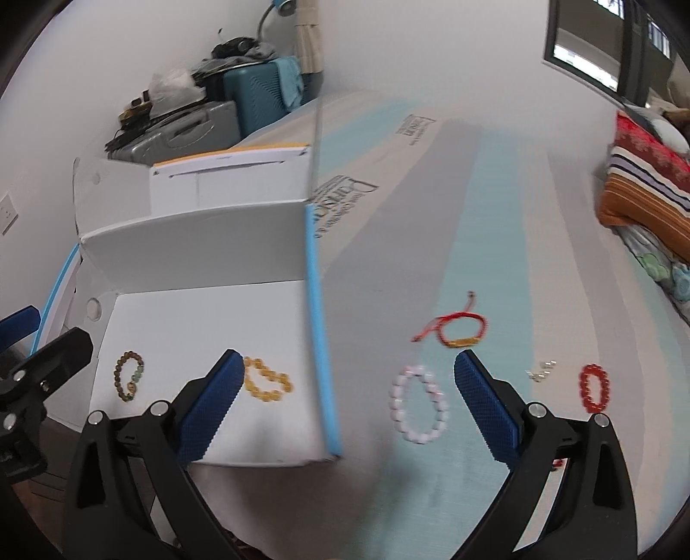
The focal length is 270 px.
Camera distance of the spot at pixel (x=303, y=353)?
About 27.6 centimetres.
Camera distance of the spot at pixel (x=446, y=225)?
About 45.0 centimetres.
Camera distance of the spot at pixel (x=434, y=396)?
About 24.4 centimetres.
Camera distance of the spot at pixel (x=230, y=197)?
About 44.5 centimetres.
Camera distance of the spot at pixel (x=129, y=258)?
About 25.7 centimetres.
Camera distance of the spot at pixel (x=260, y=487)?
About 18.1 centimetres.
